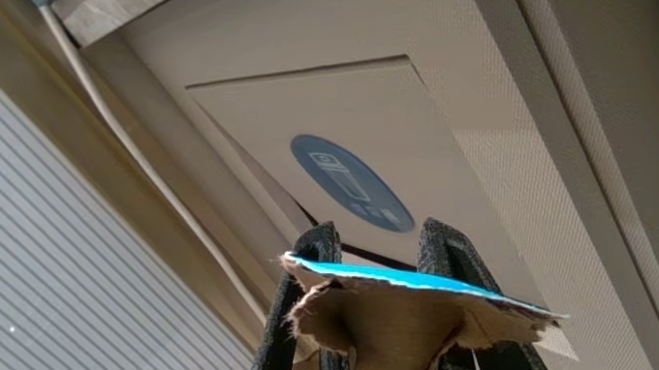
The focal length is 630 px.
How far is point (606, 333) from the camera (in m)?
0.298
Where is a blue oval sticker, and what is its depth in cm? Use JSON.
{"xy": [331, 165], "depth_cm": 39.5}
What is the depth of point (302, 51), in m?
0.297
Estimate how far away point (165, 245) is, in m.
0.650
